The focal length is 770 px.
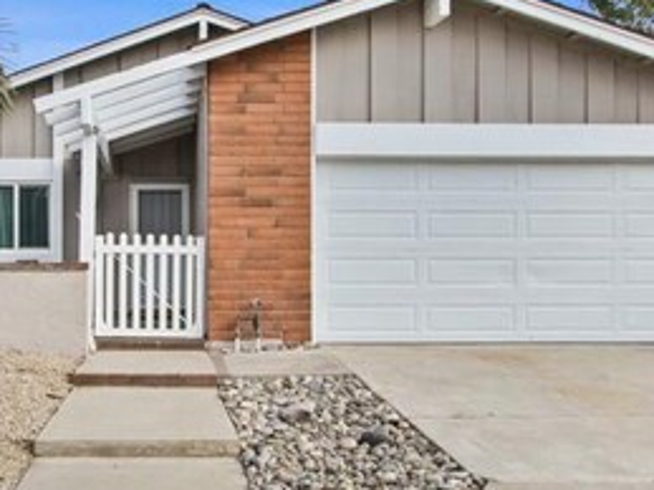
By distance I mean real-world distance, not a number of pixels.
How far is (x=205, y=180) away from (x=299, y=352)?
7.71ft

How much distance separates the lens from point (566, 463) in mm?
4996

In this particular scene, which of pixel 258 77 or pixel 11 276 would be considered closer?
pixel 11 276

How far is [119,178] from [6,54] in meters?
4.48

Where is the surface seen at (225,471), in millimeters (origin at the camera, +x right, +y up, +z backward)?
(-623, -1362, -4556)

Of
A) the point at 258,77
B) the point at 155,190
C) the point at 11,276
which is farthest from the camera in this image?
the point at 155,190

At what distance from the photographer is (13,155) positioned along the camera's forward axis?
37.2ft

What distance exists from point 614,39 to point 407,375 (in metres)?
5.01

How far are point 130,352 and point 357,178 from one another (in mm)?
3423

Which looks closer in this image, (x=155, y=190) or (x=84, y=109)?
(x=84, y=109)

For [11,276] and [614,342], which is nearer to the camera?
[11,276]

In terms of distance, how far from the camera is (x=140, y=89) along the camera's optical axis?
967cm

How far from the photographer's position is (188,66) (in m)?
9.00

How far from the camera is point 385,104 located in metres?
9.57

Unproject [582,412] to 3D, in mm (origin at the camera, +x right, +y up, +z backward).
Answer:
(1858, -1285, -6299)

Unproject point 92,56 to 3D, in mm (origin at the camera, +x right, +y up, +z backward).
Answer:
(-3705, 2953, -11692)

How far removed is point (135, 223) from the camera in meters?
11.9

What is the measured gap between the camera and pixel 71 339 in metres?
7.85

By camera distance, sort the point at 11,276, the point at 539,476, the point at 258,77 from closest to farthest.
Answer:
the point at 539,476 < the point at 11,276 < the point at 258,77

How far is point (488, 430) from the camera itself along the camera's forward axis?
5625 mm

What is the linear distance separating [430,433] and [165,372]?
8.43 ft

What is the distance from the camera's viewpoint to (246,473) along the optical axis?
455 centimetres

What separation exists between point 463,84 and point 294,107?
2071mm
